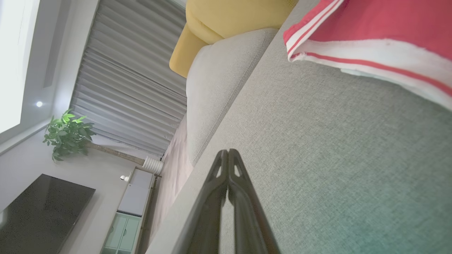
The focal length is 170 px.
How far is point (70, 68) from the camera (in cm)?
287.6
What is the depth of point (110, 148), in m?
3.32
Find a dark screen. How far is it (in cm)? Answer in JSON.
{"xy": [39, 212], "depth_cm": 187.3}
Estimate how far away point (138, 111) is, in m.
3.48
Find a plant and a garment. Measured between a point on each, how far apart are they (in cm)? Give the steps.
Plant: pixel (66, 135), depth ≈ 262.8 cm
Garment: pixel (374, 31), depth ≈ 11.3 cm
Offset in the image plane ≈ 257.1 cm
Depth offset = 262.8 − 11.3 = 251.5 cm
Distance = √(offset in the image plane² + depth offset²) = √(257.1² + 251.5²) = 359.7 cm
